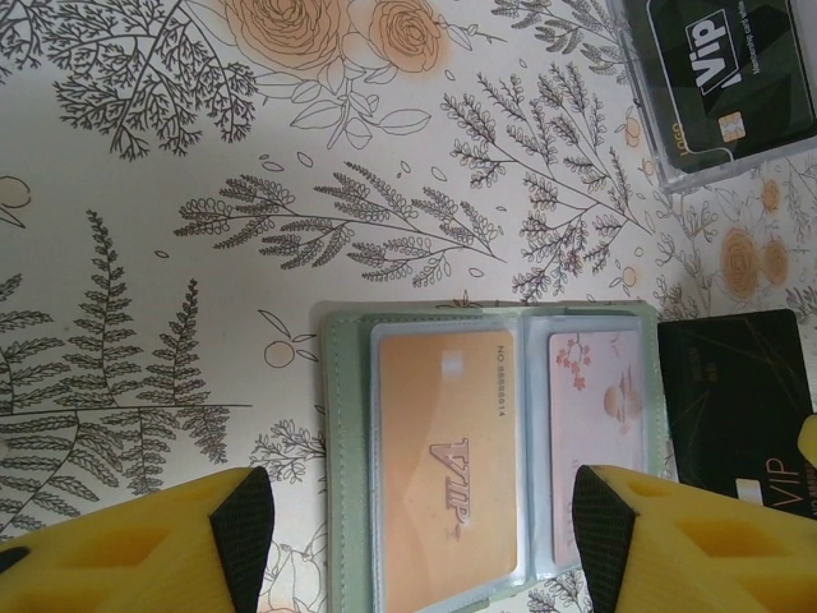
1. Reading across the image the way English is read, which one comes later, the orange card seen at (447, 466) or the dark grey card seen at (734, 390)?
the dark grey card
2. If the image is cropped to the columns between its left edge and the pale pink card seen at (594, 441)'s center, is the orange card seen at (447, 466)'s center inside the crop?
yes
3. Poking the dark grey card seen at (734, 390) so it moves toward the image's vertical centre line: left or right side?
right
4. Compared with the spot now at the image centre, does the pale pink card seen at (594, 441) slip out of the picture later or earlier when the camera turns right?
later
